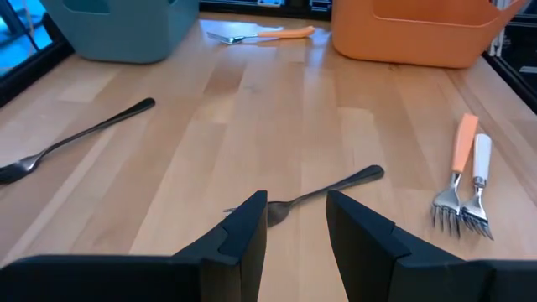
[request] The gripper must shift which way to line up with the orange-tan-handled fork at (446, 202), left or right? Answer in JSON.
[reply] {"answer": "right"}
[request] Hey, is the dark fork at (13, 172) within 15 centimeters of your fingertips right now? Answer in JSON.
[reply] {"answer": false}
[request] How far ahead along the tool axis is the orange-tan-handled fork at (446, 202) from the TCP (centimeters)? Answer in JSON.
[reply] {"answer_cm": 13.7}
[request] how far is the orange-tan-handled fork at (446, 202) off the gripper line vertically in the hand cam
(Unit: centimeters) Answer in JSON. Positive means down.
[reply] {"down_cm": 8.0}
